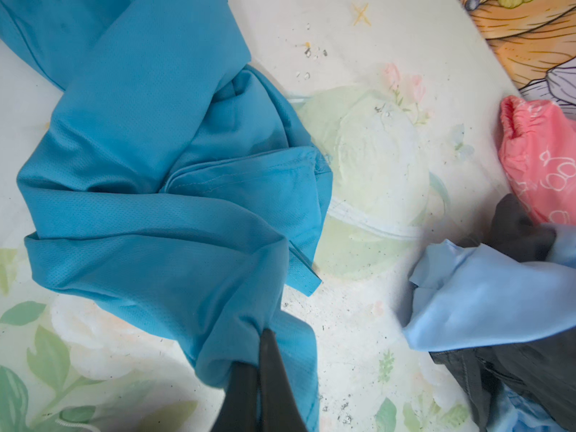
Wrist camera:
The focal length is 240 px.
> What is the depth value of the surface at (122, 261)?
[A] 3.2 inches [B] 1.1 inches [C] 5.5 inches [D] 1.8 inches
[C] 5.5 inches
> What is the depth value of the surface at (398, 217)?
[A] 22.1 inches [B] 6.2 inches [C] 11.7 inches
[C] 11.7 inches
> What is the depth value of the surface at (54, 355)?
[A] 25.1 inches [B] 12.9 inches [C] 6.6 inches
[C] 6.6 inches
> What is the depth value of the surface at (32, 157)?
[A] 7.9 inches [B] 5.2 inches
[B] 5.2 inches
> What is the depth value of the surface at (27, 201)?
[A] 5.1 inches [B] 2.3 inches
[A] 5.1 inches
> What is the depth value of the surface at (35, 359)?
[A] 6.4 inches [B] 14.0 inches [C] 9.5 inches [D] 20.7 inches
[A] 6.4 inches
